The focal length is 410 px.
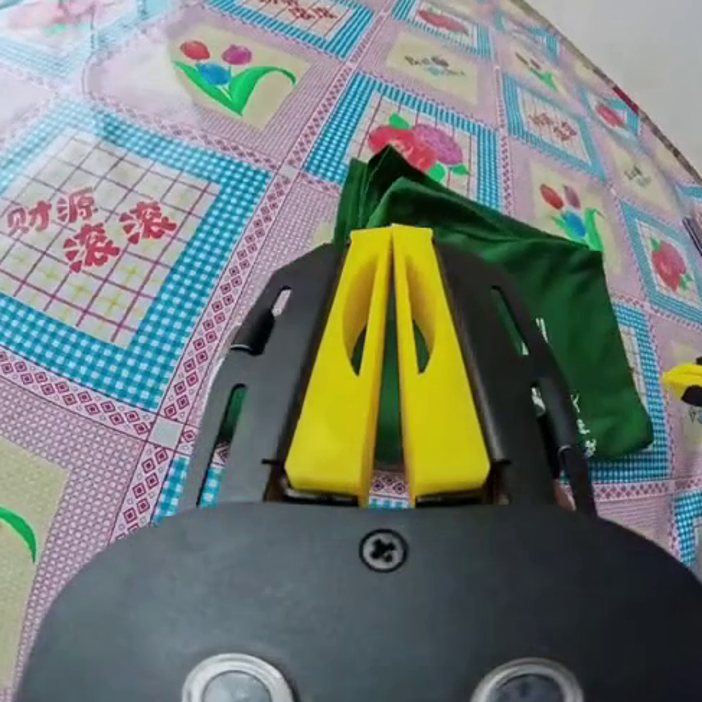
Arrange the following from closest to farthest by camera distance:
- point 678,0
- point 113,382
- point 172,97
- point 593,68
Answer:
point 113,382 → point 172,97 → point 678,0 → point 593,68

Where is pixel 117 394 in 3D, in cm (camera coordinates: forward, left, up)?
(31.5, 19.3, -4.5)

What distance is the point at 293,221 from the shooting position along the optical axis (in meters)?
0.43

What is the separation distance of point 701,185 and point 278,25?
1.44 metres

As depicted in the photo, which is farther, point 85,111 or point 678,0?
point 678,0

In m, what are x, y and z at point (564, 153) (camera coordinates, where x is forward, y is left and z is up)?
(0.729, -0.469, 0.414)

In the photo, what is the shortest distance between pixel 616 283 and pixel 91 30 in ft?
3.19

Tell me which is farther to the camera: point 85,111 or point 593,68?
point 593,68

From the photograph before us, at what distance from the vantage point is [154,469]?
0.31 m

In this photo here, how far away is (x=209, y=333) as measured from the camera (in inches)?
14.15

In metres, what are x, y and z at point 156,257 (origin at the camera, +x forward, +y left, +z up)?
(0.362, 0.189, 0.080)

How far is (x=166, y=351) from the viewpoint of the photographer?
1.118ft

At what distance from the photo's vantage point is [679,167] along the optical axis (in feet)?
3.23

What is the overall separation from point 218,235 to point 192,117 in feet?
0.60

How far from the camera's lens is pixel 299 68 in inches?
20.92

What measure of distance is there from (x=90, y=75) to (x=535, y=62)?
1.17 m

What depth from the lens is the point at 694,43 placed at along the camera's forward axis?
712 millimetres

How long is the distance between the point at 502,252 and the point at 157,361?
428 mm

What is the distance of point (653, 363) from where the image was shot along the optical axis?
1.907 feet

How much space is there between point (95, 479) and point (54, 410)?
6.4 centimetres

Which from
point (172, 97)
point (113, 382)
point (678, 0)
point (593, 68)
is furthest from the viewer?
point (593, 68)

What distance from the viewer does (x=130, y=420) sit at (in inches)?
12.28

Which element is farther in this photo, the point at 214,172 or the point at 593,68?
the point at 593,68
